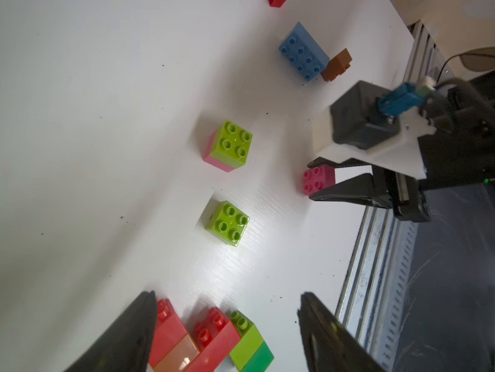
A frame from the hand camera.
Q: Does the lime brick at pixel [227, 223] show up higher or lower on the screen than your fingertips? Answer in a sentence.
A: The lime brick at pixel [227, 223] is higher in the photo.
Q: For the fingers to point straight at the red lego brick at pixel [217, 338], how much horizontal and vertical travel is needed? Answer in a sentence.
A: Along its own axes, the gripper should go toward the red lego brick at pixel [217, 338] by 0.8 centimeters to the left and 9.6 centimeters down.
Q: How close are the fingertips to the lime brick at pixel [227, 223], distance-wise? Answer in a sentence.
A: The gap between the jaw tips and the lime brick at pixel [227, 223] is about 10.7 centimeters.
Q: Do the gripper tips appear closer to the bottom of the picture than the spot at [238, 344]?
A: No.
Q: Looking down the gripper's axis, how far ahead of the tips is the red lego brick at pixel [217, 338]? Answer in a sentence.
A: The red lego brick at pixel [217, 338] lies ahead of the gripper tips, along the gripper axis, by 3.7 centimeters.
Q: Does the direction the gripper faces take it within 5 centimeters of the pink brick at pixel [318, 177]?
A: No.
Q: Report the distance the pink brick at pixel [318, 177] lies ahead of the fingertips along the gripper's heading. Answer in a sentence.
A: Moving straight along its axis, the tool tip reaches the level of the pink brick at pixel [318, 177] after 16.9 centimeters.
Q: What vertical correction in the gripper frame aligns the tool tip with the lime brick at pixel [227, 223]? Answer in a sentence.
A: For the arm to point straight at the lime brick at pixel [227, 223], its up/down shift in the gripper's own frame is 3.4 centimeters down.
